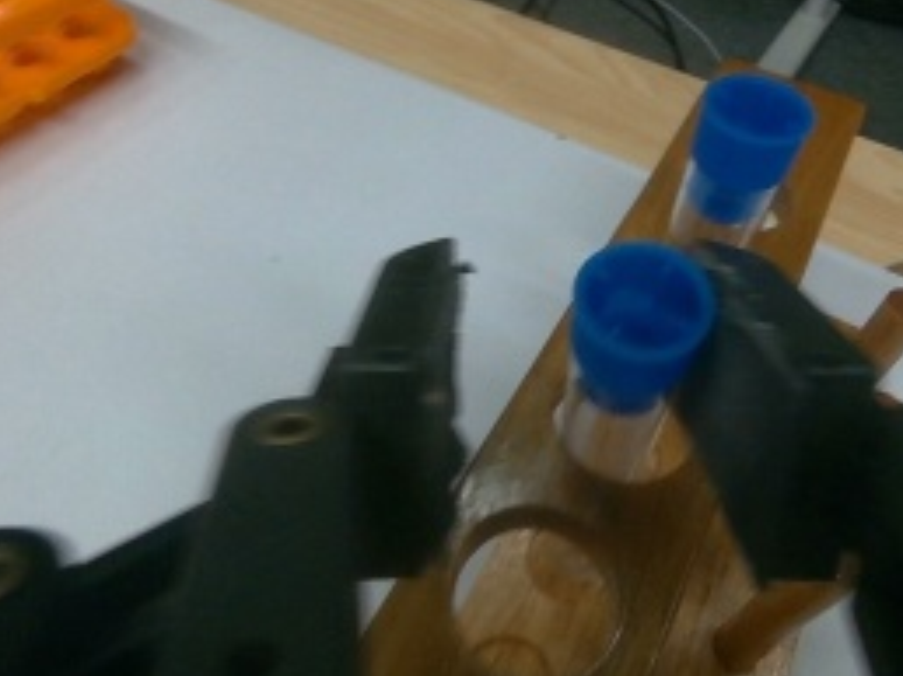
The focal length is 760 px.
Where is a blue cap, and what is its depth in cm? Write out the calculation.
Pixel: (642, 292)
Endpoints: (642, 243), (642, 408)
Size in pixels = 408 - 243 = 165 px
True size ≈ 1.7 cm
Depth = focal length * true size / size in pixels = 760 * 1.7 / 165 = 7.8 cm
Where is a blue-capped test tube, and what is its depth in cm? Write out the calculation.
Pixel: (757, 117)
Endpoints: (695, 153), (783, 175)
Size in pixels = sqrt((783 - 695)^2 + (175 - 153)^2) = 91 px
True size ≈ 1.3 cm
Depth = focal length * true size / size in pixels = 760 * 1.3 / 91 = 10.9 cm
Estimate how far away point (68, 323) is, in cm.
22.8
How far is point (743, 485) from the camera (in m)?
0.077
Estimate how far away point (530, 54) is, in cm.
36.8
